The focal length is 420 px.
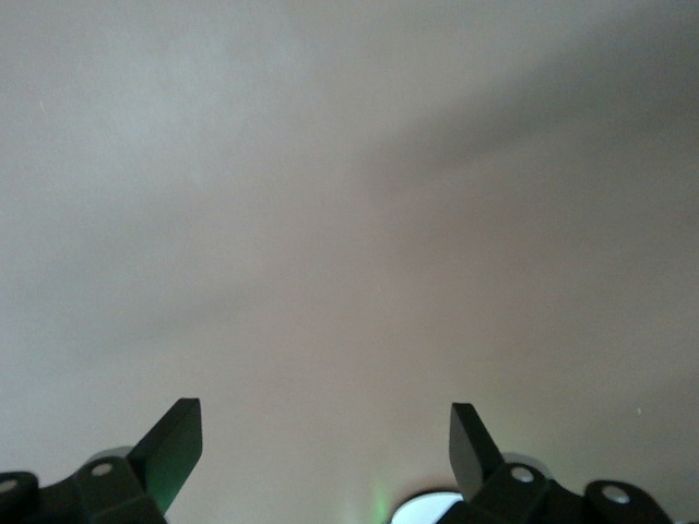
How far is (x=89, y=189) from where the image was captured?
0.39 m

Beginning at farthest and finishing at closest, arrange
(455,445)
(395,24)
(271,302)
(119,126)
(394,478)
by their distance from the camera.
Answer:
(394,478), (271,302), (119,126), (395,24), (455,445)

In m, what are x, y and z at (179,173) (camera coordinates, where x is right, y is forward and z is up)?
(-0.158, 0.385, 0.086)

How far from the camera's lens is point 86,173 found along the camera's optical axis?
0.39 m

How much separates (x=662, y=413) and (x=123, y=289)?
0.65m

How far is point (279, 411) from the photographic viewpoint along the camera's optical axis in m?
0.52

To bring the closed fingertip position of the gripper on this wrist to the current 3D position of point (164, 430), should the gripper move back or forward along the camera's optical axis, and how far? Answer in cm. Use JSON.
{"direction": "back", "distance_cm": 3.8}

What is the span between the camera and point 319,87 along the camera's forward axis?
35.4 centimetres

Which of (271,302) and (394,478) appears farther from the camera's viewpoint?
(394,478)

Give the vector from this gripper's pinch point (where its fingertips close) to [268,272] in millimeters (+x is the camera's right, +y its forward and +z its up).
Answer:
(-76, 267, 56)

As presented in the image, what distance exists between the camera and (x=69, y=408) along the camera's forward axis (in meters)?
0.51

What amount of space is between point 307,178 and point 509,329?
27.2 centimetres

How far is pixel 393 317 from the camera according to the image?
45.7 cm

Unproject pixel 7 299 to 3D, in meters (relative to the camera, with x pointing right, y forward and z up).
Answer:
(-0.366, 0.444, -0.035)

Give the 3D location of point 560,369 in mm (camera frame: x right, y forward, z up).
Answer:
(243, 491, -120)

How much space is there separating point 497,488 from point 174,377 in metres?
0.47

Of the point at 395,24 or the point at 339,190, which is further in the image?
the point at 339,190

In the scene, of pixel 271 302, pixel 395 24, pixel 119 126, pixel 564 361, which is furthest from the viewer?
pixel 564 361

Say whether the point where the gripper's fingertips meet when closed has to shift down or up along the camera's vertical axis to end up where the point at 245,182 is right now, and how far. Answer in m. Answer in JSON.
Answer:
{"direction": "up", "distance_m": 0.140}

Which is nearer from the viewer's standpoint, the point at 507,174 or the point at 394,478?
the point at 507,174

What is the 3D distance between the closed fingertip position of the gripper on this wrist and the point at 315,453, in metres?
0.43

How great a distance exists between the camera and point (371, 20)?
1.091 feet

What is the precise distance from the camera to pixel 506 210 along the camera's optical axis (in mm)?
404

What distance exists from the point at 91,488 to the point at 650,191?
47.0 centimetres

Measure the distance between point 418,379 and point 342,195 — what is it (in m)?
0.24

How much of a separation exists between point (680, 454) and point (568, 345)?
26.1 cm

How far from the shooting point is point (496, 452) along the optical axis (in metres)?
0.12
